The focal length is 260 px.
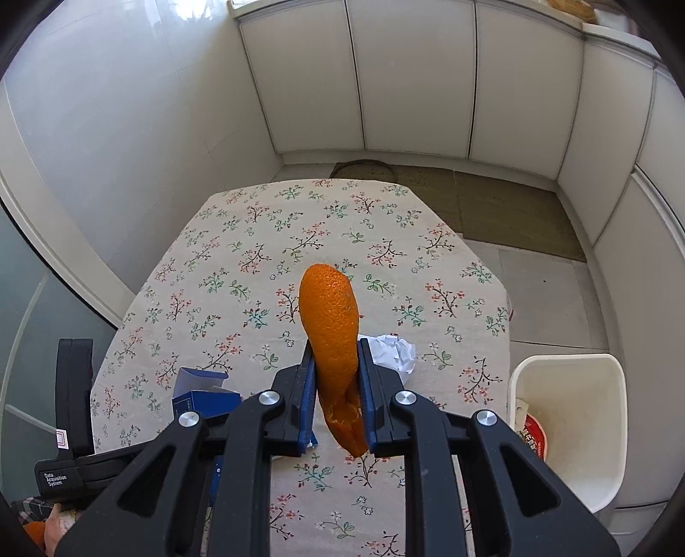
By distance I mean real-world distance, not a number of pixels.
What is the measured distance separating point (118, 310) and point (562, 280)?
112.6 centimetres

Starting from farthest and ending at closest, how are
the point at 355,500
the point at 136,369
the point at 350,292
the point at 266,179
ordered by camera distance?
the point at 266,179
the point at 136,369
the point at 355,500
the point at 350,292

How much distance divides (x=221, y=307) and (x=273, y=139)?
0.914m

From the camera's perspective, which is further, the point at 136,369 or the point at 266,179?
the point at 266,179

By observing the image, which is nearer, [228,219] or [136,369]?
[136,369]

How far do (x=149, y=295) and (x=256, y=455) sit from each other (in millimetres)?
479

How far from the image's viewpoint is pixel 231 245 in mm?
430

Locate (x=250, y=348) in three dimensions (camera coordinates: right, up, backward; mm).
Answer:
(-111, -83, -319)

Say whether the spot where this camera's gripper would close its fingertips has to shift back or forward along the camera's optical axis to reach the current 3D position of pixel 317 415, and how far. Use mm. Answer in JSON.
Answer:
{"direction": "forward", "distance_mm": 130}

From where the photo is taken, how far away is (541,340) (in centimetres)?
50.0

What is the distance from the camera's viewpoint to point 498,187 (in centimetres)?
84.2

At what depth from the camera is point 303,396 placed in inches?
3.18

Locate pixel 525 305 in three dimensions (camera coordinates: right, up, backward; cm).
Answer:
(49.6, -5.7, -56.4)

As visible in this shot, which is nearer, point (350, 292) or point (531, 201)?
point (350, 292)

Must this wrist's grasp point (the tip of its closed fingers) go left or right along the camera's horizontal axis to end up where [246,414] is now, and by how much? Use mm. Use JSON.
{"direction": "left", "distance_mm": 28}

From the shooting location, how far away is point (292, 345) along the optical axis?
314 millimetres

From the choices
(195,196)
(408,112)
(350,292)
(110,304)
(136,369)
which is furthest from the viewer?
(408,112)

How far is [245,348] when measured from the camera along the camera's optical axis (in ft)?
1.050

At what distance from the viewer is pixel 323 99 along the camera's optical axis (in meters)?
0.797

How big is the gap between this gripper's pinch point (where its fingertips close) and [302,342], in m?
0.194

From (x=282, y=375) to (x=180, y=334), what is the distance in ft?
1.093

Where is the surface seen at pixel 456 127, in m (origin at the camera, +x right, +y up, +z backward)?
(0.423, 0.552, -0.749)

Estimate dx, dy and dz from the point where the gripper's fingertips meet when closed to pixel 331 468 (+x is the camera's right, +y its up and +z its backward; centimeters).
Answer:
(-0.7, -15.3, -9.3)

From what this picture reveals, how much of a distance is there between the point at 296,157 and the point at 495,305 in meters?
1.046

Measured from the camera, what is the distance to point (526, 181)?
2.673ft

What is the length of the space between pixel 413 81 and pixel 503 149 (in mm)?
411

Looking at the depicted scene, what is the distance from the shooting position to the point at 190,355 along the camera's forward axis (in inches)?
12.69
